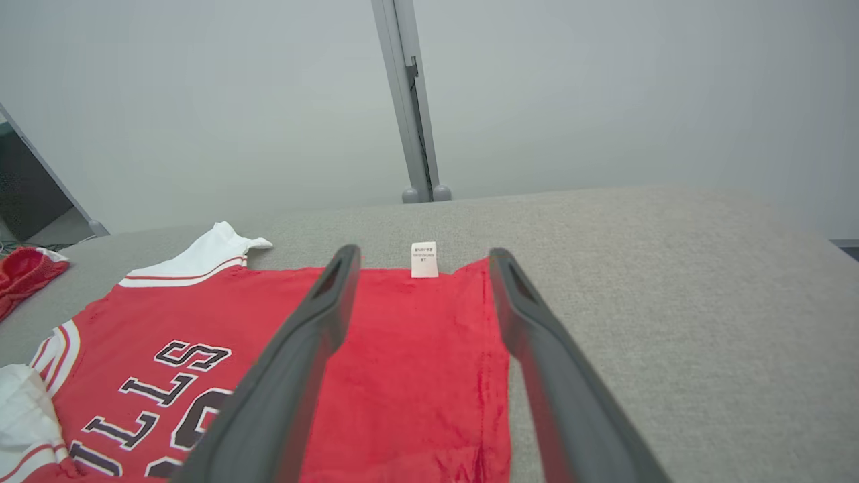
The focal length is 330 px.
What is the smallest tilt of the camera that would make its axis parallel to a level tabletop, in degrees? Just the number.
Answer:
35
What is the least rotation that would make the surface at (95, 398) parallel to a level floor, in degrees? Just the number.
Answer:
6
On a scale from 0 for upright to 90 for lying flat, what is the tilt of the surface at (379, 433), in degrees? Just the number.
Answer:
86
